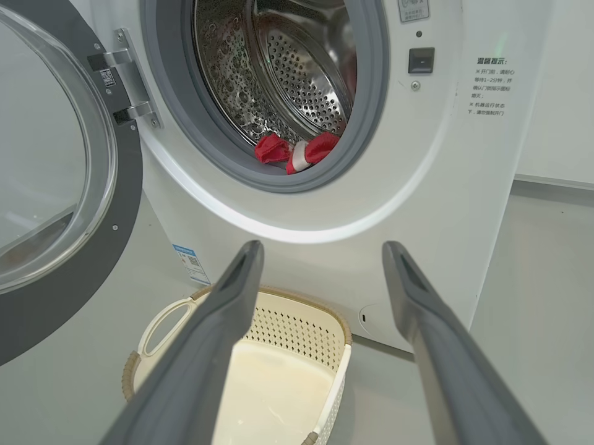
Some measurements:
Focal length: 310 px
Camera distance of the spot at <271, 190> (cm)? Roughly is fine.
42 cm

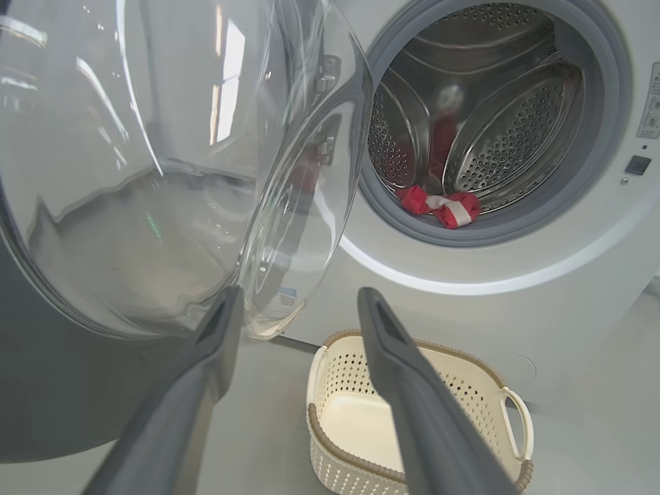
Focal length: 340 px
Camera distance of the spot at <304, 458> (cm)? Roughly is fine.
48 cm

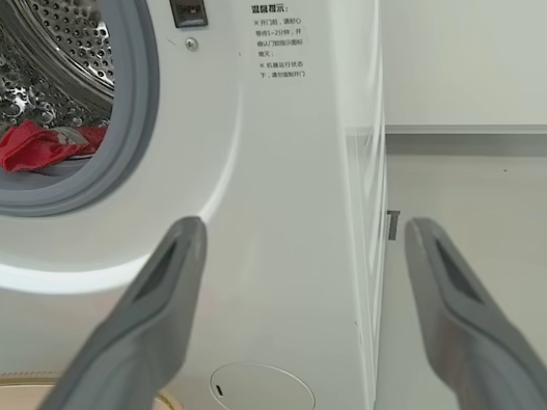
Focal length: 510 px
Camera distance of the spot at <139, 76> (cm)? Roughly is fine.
33 cm

